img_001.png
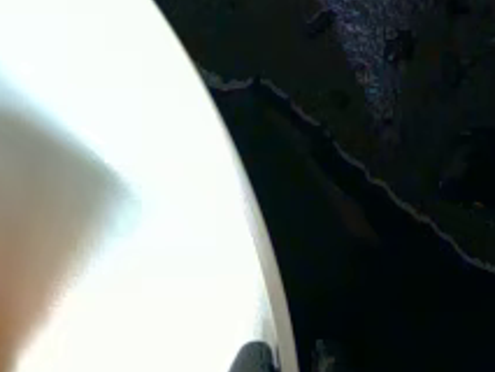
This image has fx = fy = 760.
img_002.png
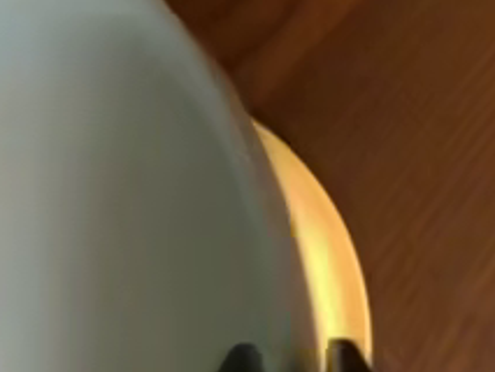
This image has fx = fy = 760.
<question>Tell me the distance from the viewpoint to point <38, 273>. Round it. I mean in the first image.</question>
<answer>11 centimetres</answer>
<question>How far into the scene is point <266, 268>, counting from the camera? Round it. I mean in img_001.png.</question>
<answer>10 centimetres</answer>
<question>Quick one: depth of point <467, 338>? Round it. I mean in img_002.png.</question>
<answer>27 centimetres</answer>
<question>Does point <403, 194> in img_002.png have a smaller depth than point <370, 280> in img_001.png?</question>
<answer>no</answer>
